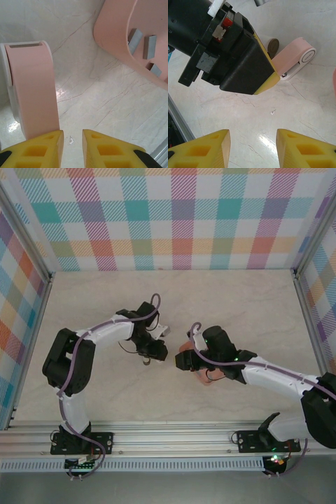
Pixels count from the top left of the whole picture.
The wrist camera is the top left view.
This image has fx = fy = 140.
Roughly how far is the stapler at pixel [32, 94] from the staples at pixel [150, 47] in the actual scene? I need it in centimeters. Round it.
14 centimeters
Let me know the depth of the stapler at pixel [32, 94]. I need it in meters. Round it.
0.07 meters
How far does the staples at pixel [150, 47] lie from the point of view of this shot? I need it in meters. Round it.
0.15 meters
